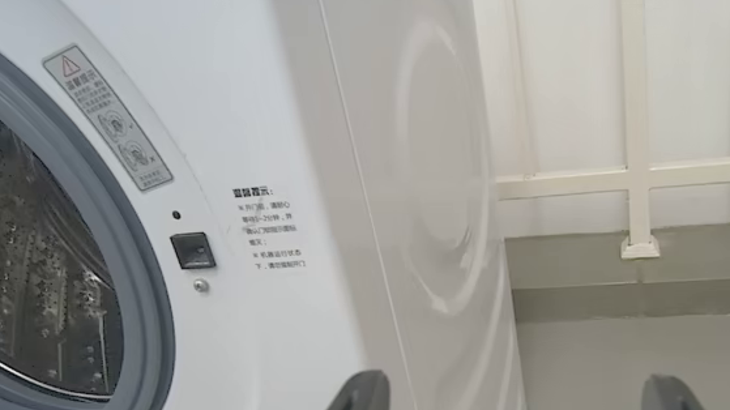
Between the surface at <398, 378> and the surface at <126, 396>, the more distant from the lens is the surface at <126, 396>.
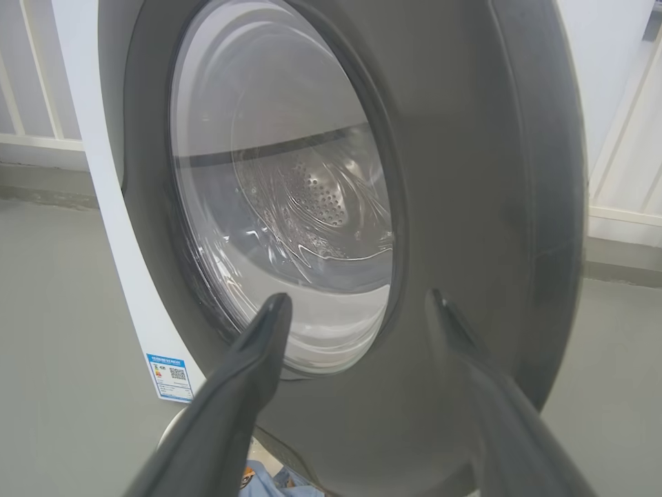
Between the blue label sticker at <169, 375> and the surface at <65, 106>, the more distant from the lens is the surface at <65, 106>.
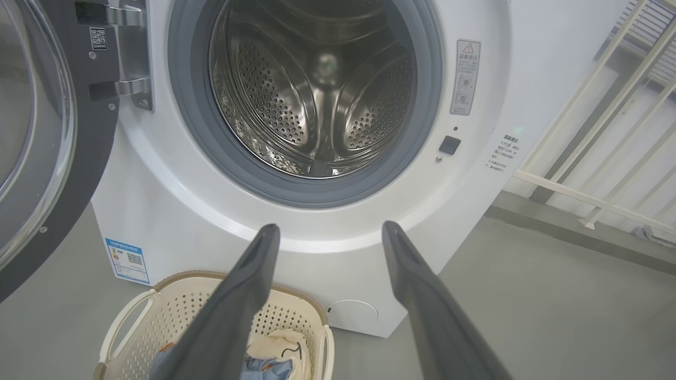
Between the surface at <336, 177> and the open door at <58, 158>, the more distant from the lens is the surface at <336, 177>.
